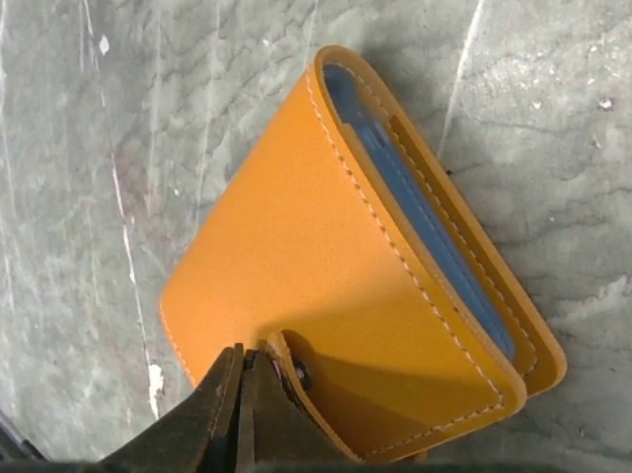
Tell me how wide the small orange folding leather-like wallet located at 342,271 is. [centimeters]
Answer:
Approx. 6.6 cm.
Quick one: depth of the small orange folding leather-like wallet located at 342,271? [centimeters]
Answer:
Approx. 10.8 cm.
